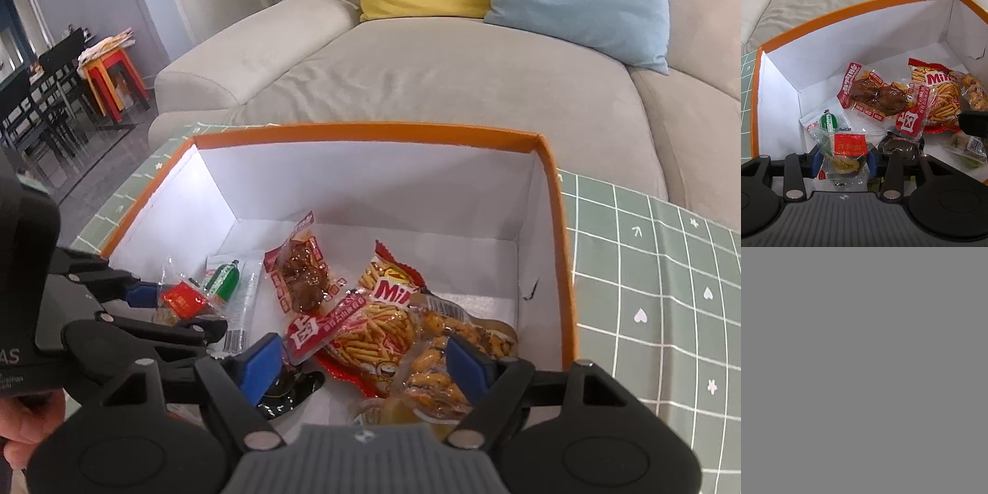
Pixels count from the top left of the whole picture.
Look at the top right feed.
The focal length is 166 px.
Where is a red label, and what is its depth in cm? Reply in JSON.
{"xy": [845, 153], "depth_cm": 12.0}
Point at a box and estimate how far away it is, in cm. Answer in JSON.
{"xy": [820, 18], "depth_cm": 16.9}
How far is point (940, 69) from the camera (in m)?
0.180
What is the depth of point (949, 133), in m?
0.182
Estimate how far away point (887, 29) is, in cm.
20.3
